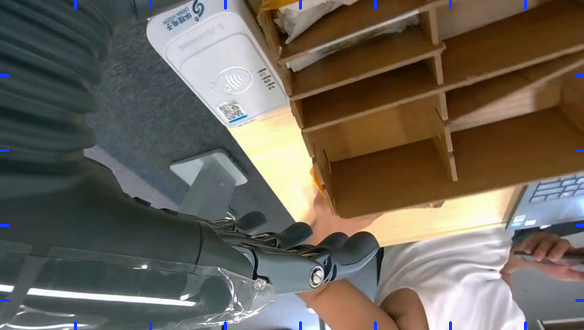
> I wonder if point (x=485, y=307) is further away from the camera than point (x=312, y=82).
yep
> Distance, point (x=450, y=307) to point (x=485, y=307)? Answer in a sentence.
A string stretched from point (x=450, y=307) to point (x=485, y=307) would measure 7.5 centimeters.
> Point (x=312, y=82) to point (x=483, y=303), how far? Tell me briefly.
The 3D distance between point (x=312, y=82) and point (x=483, y=303) comes to 65.1 centimeters.
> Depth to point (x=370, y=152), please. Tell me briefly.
The picture puts point (x=370, y=152) at a depth of 31.6 centimeters.
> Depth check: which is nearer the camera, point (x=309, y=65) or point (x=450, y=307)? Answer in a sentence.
Of point (x=309, y=65) and point (x=450, y=307), the camera is closer to point (x=309, y=65).
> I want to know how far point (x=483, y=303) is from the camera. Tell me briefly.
Looking through the camera, point (x=483, y=303) is about 62.8 centimeters away.
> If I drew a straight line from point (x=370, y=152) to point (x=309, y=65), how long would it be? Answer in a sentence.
The vector from point (x=370, y=152) to point (x=309, y=65) has a length of 11.7 centimeters.
